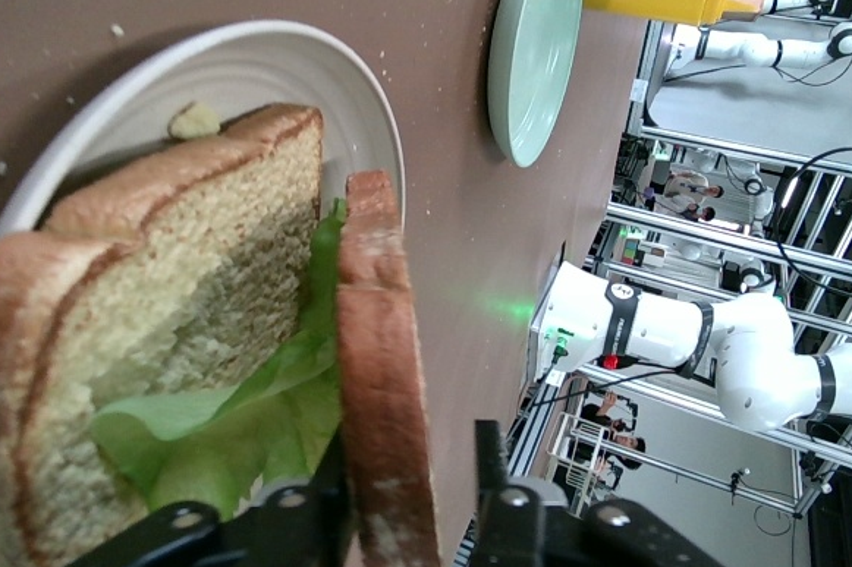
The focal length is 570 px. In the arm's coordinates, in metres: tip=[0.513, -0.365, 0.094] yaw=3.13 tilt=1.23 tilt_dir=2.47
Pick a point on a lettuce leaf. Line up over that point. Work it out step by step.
Lettuce leaf: pixel (201, 444)
Going straight down, the gripper lands at: (230, 374)
Offset right in the image ≈ -0.023 m
Offset up in the image ≈ 0.001 m
Image right, in the arm's axes = (cos(yaw), sin(yaw)) = (cos(3.13), sin(3.13)) = (-1.000, 0.012)
Image up, in the arm's axes = (-sin(yaw), cos(yaw)) = (-0.012, -1.000)
Move = offset right × image right + offset up × image up = -0.023 × (-1.000, 0.012) + 0.001 × (-0.012, -1.000) = (0.023, -0.001) m
New position = tip + move = (0.513, -0.365) + (0.023, -0.001) = (0.536, -0.366) m
Length of the move = √(0.023² + (-0.001)²) = 0.023 m
Already lined up (within 0.02 m)? 0.023 ≥ 0.02, so no
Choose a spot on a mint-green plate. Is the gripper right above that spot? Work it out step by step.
Mint-green plate: pixel (533, 44)
Going straight down, the gripper lands at: (230, 374)
Offset right in the image ≈ 0.398 m
Offset up in the image ≈ -0.038 m, ignoring height (the point only appears above the landing spot because of the viewpoint)
Image right, in the arm's axes = (cos(yaw), sin(yaw)) = (cos(3.13), sin(3.13)) = (-1.000, 0.012)
Image up, in the arm's axes = (-sin(yaw), cos(yaw)) = (-0.012, -1.000)
Move = offset right × image right + offset up × image up = 0.398 × (-1.000, 0.012) + (-0.038) × (-0.012, -1.000) = (-0.398, 0.043) m
New position = tip + move = (0.513, -0.365) + (-0.398, 0.043) = (0.115, -0.322) m
Length of the move = √((-0.398)² + 0.043²) = 0.400 m
Lined up (within 0.02 m)? 0.400 ≥ 0.02, so no
